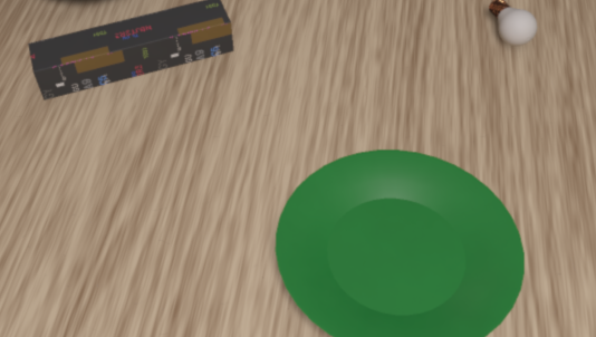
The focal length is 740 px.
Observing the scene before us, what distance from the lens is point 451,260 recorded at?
0.578 meters

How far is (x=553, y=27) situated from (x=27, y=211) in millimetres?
525

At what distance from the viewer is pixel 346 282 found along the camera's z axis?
56.6cm

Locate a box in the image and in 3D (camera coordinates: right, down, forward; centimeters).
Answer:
[131, 47], at (-15.5, -11.3, 68.1)

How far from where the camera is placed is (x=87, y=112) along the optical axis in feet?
2.238

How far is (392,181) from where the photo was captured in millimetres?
618

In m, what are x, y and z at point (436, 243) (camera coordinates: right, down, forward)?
(0.107, 0.058, 0.587)

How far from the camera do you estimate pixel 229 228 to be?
601 mm

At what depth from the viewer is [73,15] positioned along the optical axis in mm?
769

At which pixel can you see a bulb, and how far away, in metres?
(513, 22), 0.706 metres

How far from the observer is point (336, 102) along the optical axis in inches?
27.05

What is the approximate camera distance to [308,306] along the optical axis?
53.9 centimetres

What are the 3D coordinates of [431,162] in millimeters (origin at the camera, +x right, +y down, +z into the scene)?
(109, -5, 620)

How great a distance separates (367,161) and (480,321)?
0.523ft
